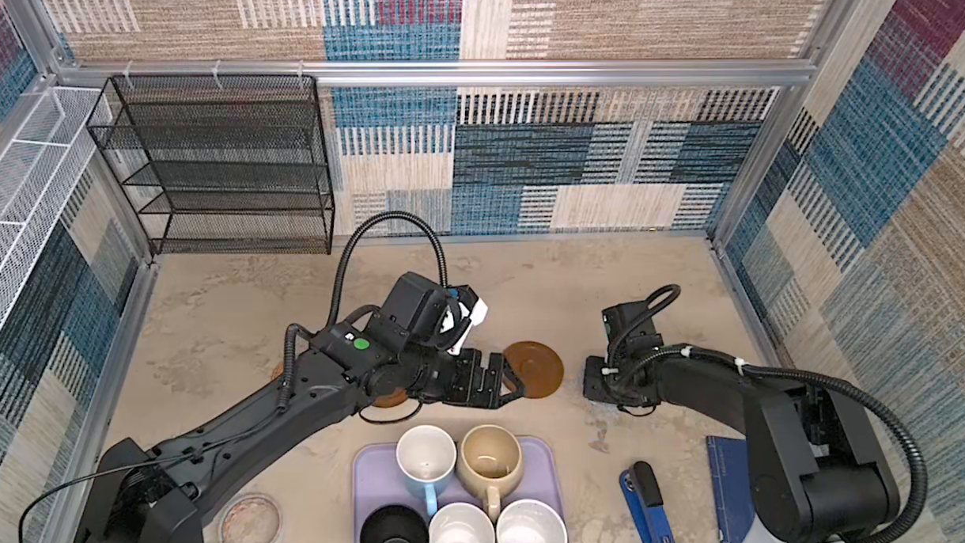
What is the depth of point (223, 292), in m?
1.155
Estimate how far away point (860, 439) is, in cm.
50.5
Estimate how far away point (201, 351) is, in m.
1.067
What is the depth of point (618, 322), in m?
0.821
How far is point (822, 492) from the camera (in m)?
0.490
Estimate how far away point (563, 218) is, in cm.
124.1
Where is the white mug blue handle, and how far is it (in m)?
(424, 454), 0.888 m
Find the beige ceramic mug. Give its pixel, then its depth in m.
(490, 462), 0.914 m
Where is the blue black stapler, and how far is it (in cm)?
(647, 506), 83.9 cm
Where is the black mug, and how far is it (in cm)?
(394, 537), 84.1 cm
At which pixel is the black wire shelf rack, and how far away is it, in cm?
(236, 168), 113.3 cm
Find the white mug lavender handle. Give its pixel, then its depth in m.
(462, 537), 0.837 m
